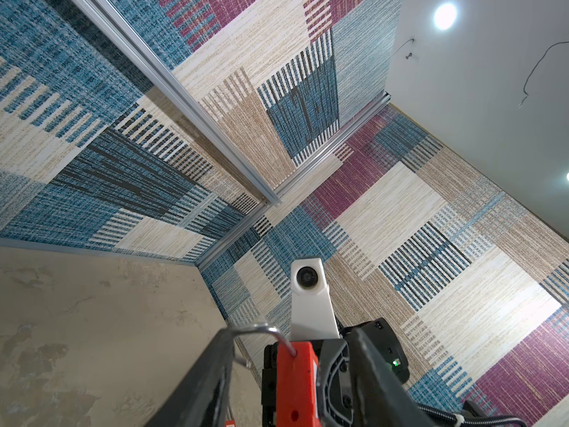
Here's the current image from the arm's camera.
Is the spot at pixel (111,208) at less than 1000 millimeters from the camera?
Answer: Yes
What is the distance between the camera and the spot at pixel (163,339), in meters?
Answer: I'd estimate 0.560 meters.
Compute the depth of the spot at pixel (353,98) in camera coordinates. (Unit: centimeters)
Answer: About 78.3 centimeters.
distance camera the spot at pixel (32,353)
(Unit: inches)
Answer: The spot at pixel (32,353) sits about 13.9 inches away.
